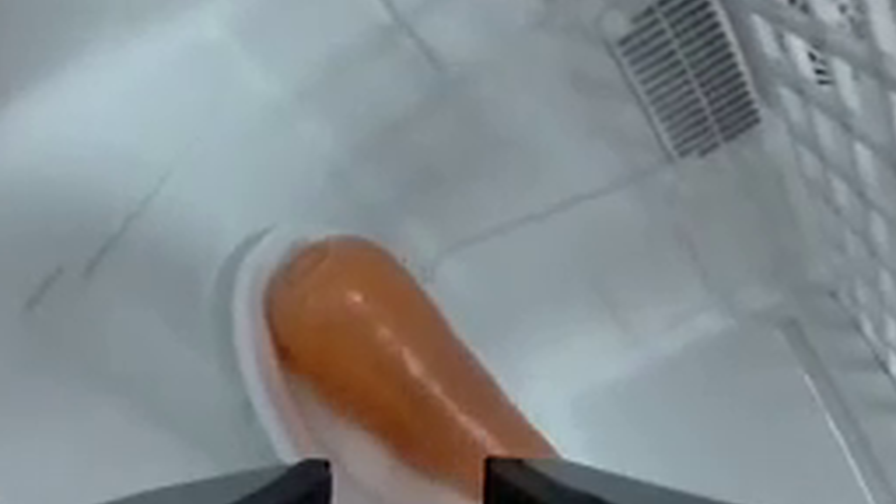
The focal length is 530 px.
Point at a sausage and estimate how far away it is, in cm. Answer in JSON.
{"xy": [358, 334], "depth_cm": 15.4}
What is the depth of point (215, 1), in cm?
22.6
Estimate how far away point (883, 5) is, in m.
0.101
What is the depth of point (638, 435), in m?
0.313
